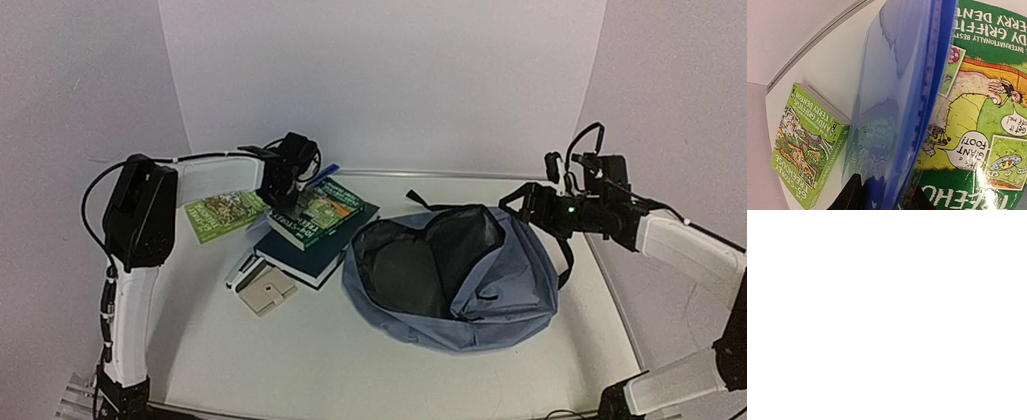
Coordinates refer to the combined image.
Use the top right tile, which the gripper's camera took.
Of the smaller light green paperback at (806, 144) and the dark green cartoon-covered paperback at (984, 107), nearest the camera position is the dark green cartoon-covered paperback.
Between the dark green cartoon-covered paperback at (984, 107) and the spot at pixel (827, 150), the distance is 19.2 centimetres.
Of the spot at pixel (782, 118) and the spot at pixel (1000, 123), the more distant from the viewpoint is the spot at pixel (782, 118).
